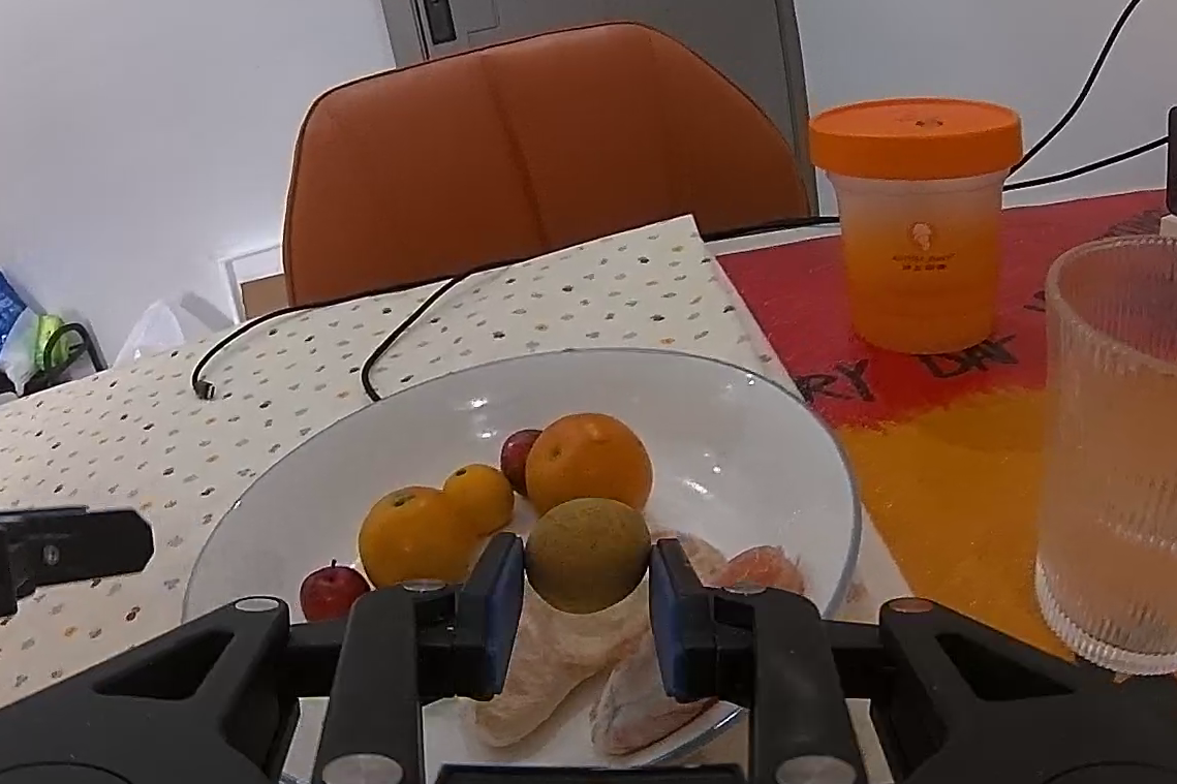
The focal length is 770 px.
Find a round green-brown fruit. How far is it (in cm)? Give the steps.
Location: (586, 553)
Endpoints: (588, 498), (588, 614)
Size in the image = 614 - 498 = 116 px
Physical size: about 2.1 cm
Depth = focal length * physical size / size in the image = 770 * 2.1 / 116 = 13.9 cm
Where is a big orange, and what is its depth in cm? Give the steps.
Location: (589, 460)
Endpoints: (525, 465), (650, 460)
Size in the image = sqrt((650 - 525)^2 + (465 - 460)^2) = 125 px
Physical size: about 4.1 cm
Depth = focal length * physical size / size in the image = 770 * 4.1 / 125 = 25.3 cm
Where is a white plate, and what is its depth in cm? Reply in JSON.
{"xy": [777, 410], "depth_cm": 24.9}
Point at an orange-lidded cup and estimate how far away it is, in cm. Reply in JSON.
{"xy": [915, 222], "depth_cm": 31.2}
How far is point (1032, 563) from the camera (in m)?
0.213
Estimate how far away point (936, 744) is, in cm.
6.2
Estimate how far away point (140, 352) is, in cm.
153.9
